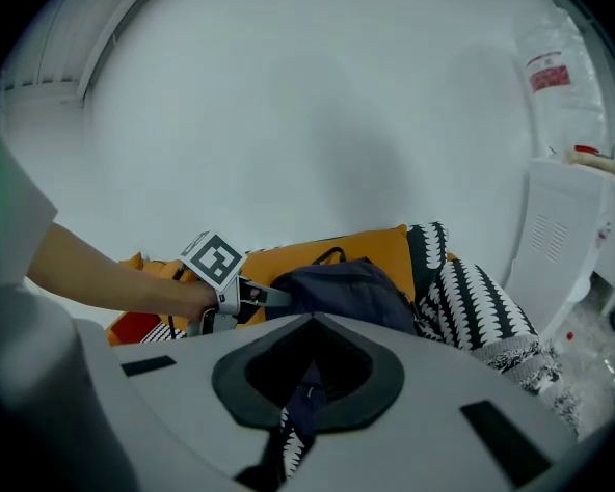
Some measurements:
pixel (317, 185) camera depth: 45.4 centimetres
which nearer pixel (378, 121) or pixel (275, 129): Pixel (378, 121)
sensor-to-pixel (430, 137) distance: 31.1 centimetres
